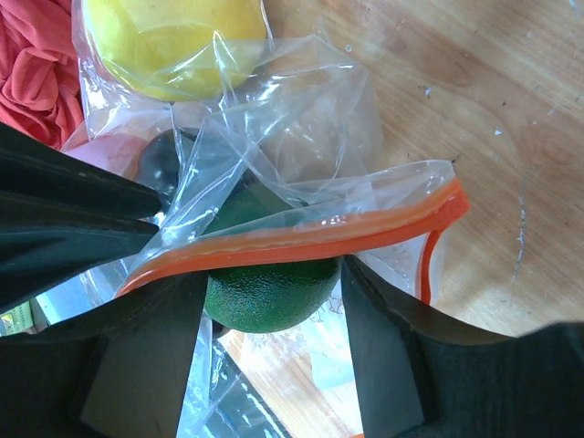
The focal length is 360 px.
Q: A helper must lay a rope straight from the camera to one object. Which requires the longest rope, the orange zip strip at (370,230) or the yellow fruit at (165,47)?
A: The yellow fruit
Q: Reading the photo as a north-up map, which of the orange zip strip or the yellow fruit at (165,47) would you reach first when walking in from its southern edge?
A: The orange zip strip
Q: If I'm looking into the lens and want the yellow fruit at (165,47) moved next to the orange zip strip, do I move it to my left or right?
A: Left
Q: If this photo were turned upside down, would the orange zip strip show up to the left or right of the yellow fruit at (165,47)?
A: Left
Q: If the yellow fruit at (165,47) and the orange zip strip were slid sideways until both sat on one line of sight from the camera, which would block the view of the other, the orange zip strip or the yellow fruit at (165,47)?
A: The orange zip strip
